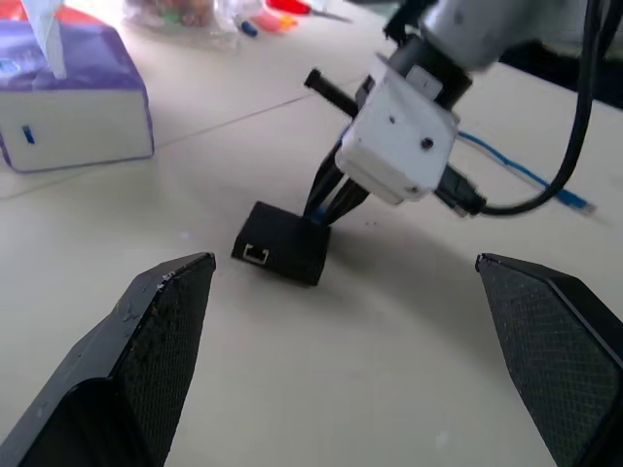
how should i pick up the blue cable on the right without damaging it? grip it gently, without bending it sharply
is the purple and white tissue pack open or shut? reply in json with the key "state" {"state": "open"}
Taking the surface at (178,327) as the reference, how far behind it is the small black box at (283,242) in depth? (in cm) No need to be exact. Just the number. 16
The surface at (66,185) — depth? (in cm) No need to be exact. Just the number. 26
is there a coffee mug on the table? no, there's no coffee mug in view.
